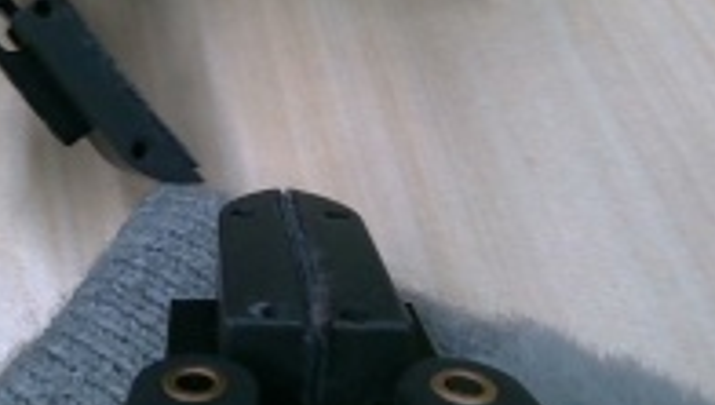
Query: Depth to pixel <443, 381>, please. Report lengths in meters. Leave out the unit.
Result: 0.074
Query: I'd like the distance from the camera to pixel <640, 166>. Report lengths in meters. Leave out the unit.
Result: 0.146
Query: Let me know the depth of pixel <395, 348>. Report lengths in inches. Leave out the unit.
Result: 3.1
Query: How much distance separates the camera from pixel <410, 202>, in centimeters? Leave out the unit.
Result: 14.2
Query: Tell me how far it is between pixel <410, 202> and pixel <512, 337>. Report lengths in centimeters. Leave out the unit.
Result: 3.2
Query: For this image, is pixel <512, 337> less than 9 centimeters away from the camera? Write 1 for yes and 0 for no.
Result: 0
